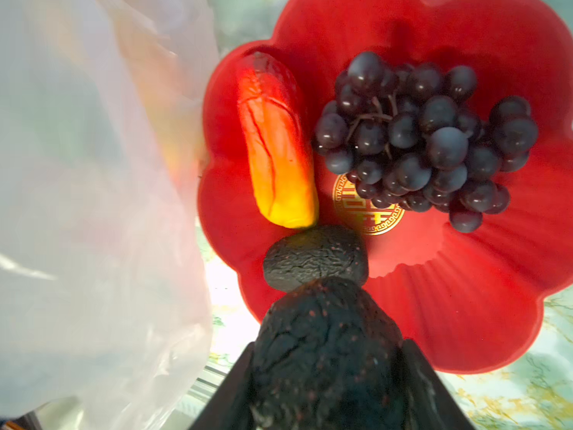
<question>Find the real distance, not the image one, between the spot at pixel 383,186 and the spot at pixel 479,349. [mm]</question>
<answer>About 122mm</answer>
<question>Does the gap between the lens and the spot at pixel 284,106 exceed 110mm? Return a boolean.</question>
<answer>True</answer>
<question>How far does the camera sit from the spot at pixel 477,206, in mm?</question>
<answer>About 126mm</answer>
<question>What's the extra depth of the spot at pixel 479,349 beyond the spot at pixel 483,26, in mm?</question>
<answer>About 50mm</answer>
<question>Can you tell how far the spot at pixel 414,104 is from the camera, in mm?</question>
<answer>About 130mm</answer>
